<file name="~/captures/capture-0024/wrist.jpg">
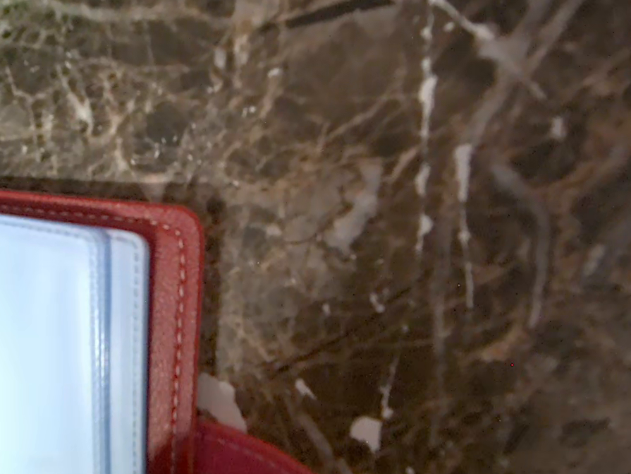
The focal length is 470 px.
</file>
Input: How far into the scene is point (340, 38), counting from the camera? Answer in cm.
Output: 8
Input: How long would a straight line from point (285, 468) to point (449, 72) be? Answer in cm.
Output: 7
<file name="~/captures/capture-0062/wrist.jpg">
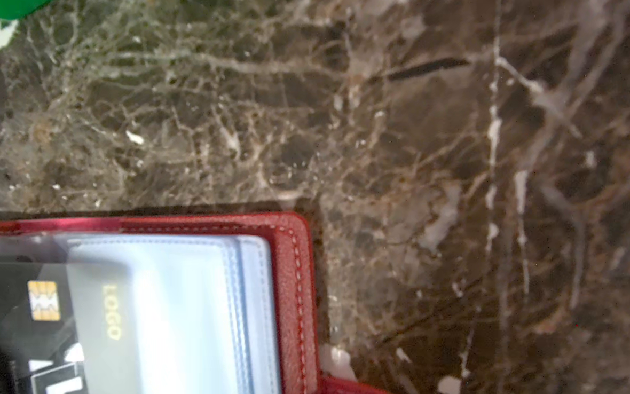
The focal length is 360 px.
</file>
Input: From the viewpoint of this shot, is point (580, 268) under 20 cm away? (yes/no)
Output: yes
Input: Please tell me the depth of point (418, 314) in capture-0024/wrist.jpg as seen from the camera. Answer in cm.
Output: 9
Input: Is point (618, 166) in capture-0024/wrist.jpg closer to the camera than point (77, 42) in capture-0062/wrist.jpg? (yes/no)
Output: yes
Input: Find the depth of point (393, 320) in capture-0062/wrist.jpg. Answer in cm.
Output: 9
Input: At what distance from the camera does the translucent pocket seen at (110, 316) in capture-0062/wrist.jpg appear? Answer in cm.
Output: 10
